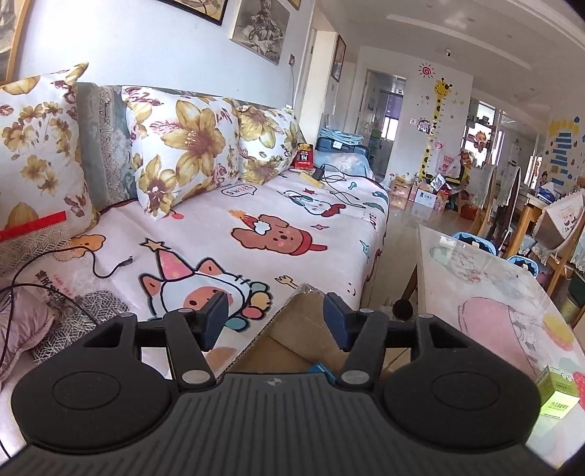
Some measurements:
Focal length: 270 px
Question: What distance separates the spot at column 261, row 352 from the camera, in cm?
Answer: about 27.0 centimeters

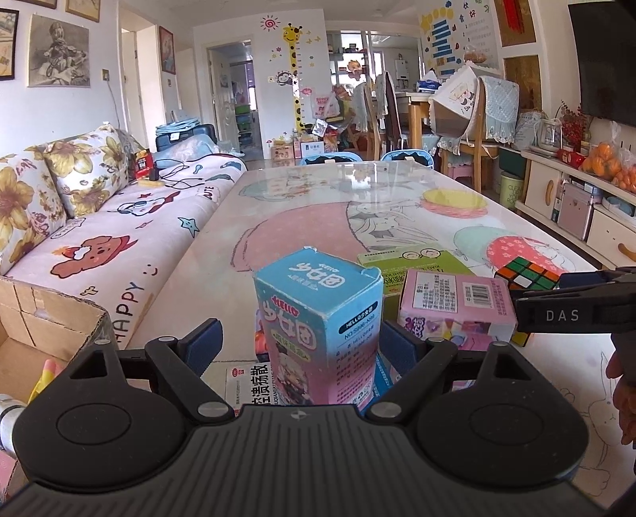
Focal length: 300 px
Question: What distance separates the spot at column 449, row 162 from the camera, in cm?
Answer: about 187.3 centimeters

